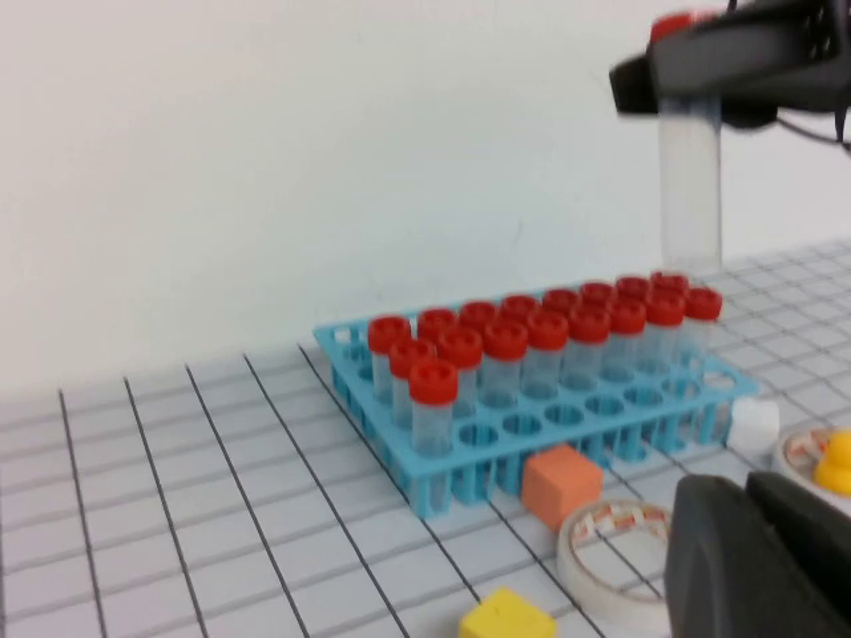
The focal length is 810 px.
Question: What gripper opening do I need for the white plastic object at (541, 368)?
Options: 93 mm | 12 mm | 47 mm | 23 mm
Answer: 23 mm

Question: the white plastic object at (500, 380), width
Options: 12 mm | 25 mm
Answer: 25 mm

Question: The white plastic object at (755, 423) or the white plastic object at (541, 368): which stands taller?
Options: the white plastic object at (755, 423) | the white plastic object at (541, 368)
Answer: the white plastic object at (541, 368)

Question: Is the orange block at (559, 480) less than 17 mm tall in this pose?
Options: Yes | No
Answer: No

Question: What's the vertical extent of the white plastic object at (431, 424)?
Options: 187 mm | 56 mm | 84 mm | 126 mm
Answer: 84 mm

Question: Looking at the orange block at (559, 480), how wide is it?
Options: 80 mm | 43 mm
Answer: 43 mm

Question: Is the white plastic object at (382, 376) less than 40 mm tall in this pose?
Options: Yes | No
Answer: No

